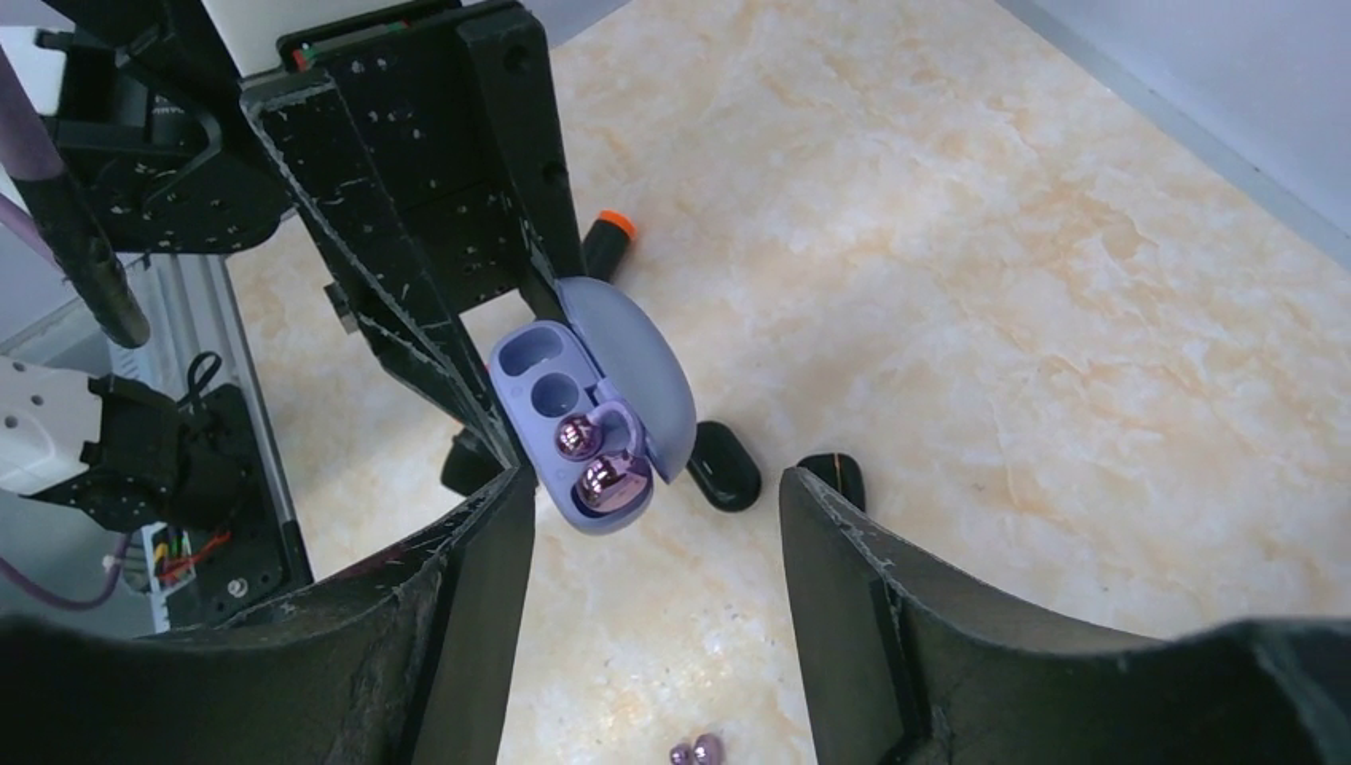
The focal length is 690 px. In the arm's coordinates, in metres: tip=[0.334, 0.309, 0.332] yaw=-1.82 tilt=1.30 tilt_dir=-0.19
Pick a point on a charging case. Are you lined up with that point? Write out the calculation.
Charging case: pixel (569, 367)
Where the gripper would land, going straight down: (767, 621)
Gap right in the picture ≈ -0.030 m
Gap up in the picture ≈ 0.041 m
Picture right, in the arm's axes = (cos(yaw), sin(yaw)) = (cos(-1.82), sin(-1.82)) = (-0.247, -0.969)
Picture up, in the arm's axes = (-sin(yaw), cos(yaw)) = (0.969, -0.247)
Move = gap right * picture right + gap up * picture up = -0.030 * (-0.247, -0.969) + 0.041 * (0.969, -0.247) = (0.047, 0.019) m
Target = tip + move = (0.334, 0.309) + (0.047, 0.019) = (0.381, 0.328) m
Length of the move = sqrt(0.047^2 + 0.019^2) = 0.051 m
Lined up (within 0.02 m)? 0.051 >= 0.02, so no
